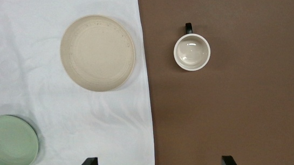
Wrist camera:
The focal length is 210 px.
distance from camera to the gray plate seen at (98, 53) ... 64.0 cm
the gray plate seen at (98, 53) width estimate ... 22.9 cm
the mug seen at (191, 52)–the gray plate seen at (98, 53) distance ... 28.5 cm
